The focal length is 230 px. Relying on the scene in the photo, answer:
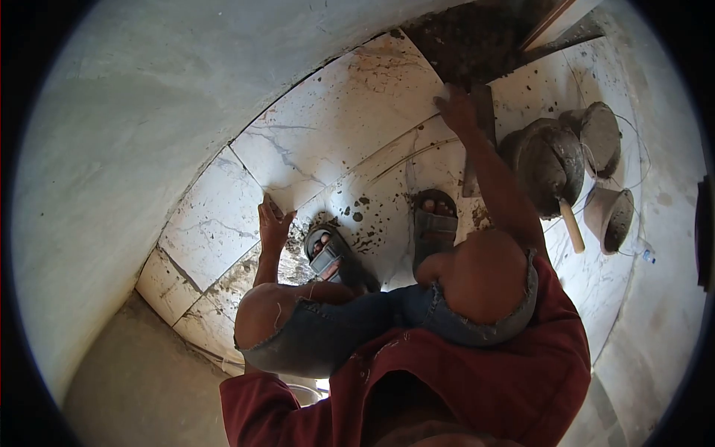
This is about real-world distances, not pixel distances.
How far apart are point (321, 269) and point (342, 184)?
222 mm

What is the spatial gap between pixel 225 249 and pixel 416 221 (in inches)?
22.19

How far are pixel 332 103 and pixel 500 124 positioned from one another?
0.419 meters

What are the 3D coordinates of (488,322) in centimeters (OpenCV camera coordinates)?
(10.5, 7.5, 16.2)

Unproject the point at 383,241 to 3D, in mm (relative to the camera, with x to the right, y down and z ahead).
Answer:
(52, 21, 599)

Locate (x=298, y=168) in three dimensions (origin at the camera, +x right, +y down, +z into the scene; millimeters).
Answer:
(-153, -153, 510)

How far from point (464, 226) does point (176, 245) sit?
36.89 inches

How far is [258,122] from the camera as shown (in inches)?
18.09

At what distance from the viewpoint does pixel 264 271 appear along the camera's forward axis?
1.525 ft

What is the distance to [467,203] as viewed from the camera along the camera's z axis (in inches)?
21.80

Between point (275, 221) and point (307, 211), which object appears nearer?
point (275, 221)

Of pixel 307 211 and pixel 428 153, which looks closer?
pixel 428 153

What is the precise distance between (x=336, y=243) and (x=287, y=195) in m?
0.170

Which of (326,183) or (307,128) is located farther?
(326,183)

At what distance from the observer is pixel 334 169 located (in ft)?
1.685

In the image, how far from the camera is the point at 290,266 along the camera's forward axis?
63.7 cm

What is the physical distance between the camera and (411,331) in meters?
0.303

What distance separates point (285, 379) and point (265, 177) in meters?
0.729

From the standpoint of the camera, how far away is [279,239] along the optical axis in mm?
507

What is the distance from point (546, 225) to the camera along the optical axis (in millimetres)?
592

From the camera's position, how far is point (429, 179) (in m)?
0.530
